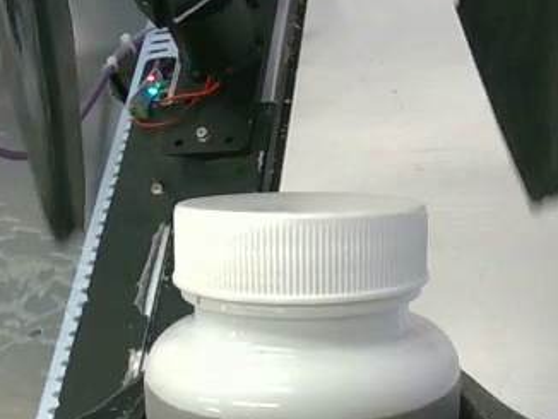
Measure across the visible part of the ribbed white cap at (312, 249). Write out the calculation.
Physical size ≈ 3.6 cm
Edge pixels: (175, 249), (427, 249)
Apparent size = 427 - 175 = 252 px
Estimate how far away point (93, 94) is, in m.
0.545
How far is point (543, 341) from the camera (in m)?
0.382
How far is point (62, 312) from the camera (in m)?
0.460
